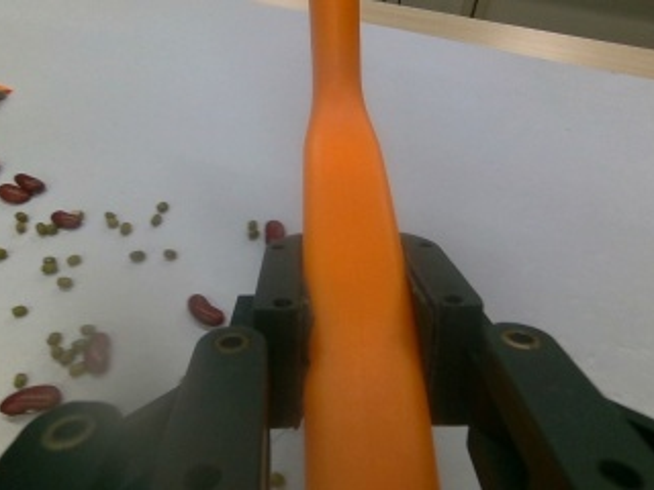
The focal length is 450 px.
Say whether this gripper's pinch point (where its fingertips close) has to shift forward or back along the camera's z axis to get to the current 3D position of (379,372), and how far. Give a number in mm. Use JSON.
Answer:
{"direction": "back", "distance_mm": 38}

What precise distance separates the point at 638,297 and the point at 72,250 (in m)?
0.231

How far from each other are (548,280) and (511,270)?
0.015 meters

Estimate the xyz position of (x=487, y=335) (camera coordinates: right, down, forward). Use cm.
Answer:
(2.5, 1.4, 7.2)

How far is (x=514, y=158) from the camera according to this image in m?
0.236

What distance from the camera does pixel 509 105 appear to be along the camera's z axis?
0.882 ft

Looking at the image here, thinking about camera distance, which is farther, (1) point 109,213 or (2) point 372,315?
(1) point 109,213

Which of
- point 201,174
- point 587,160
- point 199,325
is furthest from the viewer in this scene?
point 587,160

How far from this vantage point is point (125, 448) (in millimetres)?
58

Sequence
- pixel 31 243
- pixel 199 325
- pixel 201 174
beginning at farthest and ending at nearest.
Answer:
pixel 201 174 > pixel 31 243 > pixel 199 325

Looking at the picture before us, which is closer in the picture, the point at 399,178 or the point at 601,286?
the point at 601,286

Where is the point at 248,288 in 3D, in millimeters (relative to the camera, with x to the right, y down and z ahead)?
(-31, 17, 172)

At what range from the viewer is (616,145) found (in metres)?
0.247

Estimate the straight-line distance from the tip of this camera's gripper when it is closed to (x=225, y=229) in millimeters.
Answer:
94

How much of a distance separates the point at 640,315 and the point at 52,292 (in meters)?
0.227

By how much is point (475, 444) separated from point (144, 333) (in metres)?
0.123

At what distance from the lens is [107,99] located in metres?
0.255

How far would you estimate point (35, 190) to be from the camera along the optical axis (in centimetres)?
19.9

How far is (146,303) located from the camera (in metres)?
0.165

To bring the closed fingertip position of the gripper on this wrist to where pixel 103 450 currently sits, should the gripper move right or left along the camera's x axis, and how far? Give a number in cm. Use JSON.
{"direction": "left", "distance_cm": 3.1}

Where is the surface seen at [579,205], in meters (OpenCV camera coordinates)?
(0.119, -0.019, 0.215)

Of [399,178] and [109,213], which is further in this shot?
[399,178]

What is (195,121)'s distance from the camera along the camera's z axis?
244mm

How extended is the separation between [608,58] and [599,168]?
18.1cm

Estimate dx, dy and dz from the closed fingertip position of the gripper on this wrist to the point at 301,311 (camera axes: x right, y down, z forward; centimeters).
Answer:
(-0.8, 0.5, -3.6)

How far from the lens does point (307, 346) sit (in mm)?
79

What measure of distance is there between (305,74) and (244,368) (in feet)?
0.831
